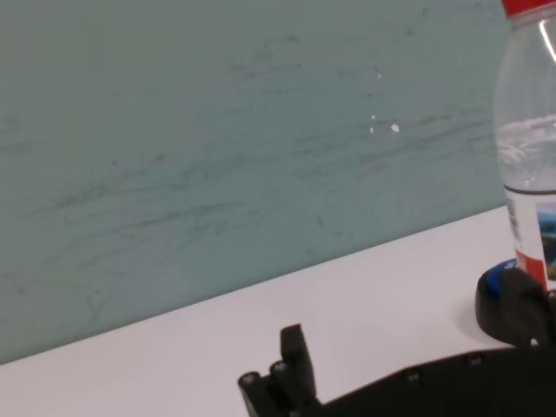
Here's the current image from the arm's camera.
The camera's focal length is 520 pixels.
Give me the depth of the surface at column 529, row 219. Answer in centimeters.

I'd say 26.3 cm.

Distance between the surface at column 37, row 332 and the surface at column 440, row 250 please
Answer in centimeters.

Straight line: 42.3 cm.

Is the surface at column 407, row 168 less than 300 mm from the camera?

No.

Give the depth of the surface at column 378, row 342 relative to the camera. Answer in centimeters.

About 40.0 cm from the camera.

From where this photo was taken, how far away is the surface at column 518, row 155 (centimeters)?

25.8 cm from the camera.

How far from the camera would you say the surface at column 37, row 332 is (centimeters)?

The camera is 54.5 cm from the surface at column 37, row 332.

